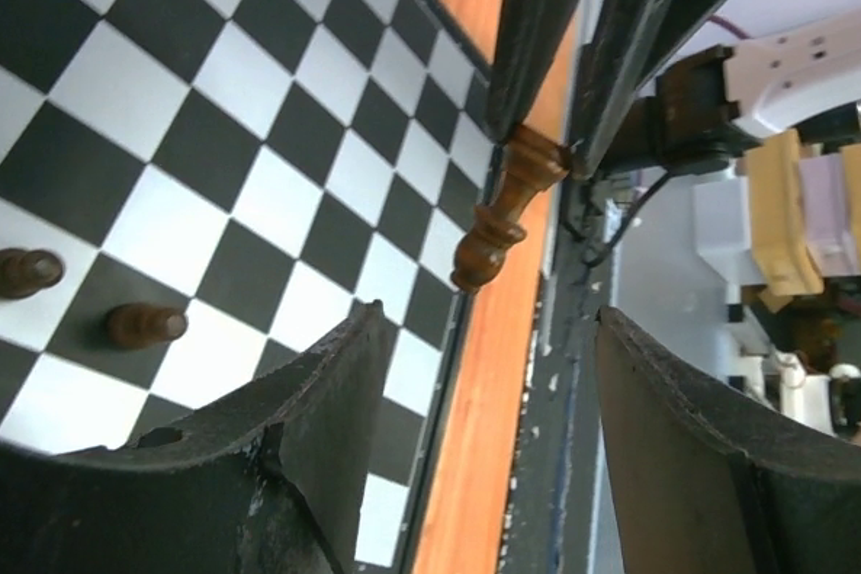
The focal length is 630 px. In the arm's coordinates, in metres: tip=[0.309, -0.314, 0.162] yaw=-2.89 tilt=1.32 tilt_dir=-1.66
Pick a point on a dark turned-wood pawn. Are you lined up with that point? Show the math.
Dark turned-wood pawn: pixel (537, 159)
Going straight down, the gripper lands at: (198, 345)
Error right in the picture ≈ -0.006 m, after correcting for the viewing angle (in raw pixels, the point is right of the landing spot)
Error up in the picture ≈ 0.034 m
Picture right, in the arm's axes = (cos(yaw), sin(yaw)) = (cos(-2.89), sin(-2.89)) = (-0.969, -0.249)
Picture up, in the arm's axes = (-sin(yaw), cos(yaw)) = (0.249, -0.969)
Move = error right × picture right + error up × picture up = -0.006 × (-0.969, -0.249) + 0.034 × (0.249, -0.969) = (0.014, -0.031) m
Goal = tip + move = (0.309, -0.314) + (0.014, -0.031) = (0.323, -0.345) m
Distance to move = √(0.014² + (-0.031)²) = 0.034 m
Lined up (within 0.02 m)? 0.034 ≥ 0.02, so no
